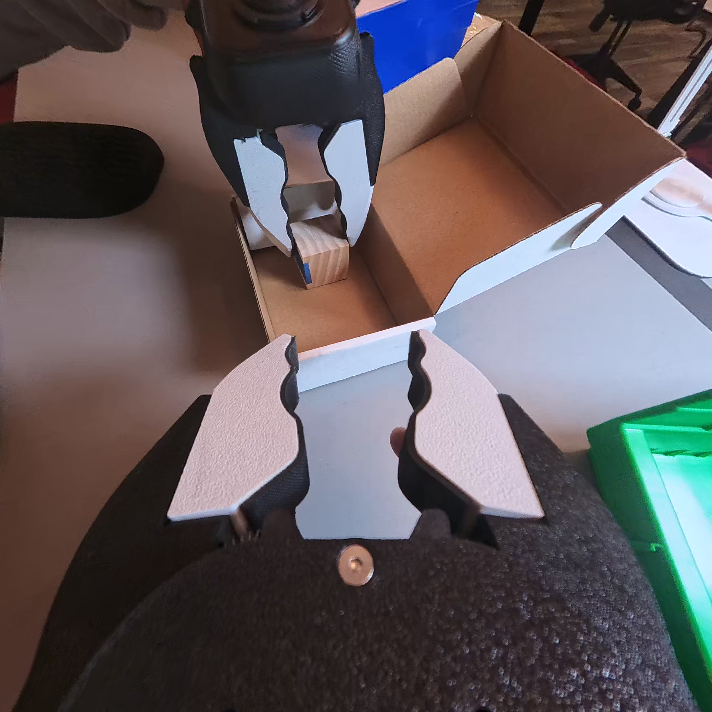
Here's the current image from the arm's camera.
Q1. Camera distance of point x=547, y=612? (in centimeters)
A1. 4.4 cm.

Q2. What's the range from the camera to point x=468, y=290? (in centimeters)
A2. 18.1 cm.

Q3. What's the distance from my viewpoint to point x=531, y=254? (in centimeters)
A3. 16.9 cm.

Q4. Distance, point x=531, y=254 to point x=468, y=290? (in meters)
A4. 0.038 m.

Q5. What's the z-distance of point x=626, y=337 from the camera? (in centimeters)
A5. 26.4 cm.

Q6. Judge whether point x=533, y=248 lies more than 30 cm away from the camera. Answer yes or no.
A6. No.

